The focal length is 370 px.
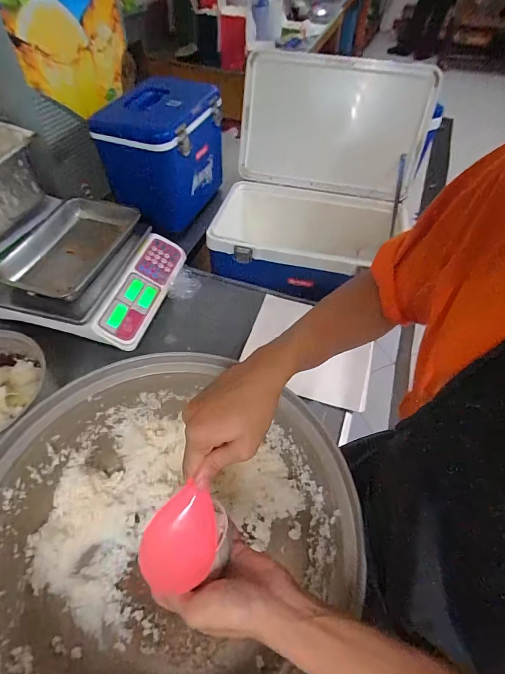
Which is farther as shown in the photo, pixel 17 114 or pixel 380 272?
pixel 17 114

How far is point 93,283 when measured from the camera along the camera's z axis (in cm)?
79.6

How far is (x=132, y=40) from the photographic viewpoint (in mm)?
1757

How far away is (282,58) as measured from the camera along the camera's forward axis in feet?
3.21

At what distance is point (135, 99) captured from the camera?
93.2 cm

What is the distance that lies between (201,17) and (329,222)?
1.39 metres

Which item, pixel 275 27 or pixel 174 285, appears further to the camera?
pixel 275 27

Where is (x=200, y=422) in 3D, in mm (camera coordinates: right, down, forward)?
(-47, 78, 337)

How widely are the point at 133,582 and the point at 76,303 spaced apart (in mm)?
530

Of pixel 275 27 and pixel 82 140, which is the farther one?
pixel 275 27

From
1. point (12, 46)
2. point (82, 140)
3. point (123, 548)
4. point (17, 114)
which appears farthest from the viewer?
point (82, 140)

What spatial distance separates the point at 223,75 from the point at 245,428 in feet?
6.82

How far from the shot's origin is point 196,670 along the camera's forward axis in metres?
0.49

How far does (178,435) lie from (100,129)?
2.385ft

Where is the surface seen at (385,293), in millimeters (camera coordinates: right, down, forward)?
(151, -49, 424)

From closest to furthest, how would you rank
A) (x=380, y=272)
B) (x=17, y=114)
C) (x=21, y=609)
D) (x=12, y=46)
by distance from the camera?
(x=380, y=272), (x=21, y=609), (x=12, y=46), (x=17, y=114)

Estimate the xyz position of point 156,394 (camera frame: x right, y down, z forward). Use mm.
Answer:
(-160, 95, 617)

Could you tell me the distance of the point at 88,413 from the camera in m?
0.57

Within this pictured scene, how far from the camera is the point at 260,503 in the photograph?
609mm

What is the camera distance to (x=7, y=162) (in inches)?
29.89

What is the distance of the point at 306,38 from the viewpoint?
2.12 m

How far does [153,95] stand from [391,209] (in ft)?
2.34

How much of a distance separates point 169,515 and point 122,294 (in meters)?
0.57
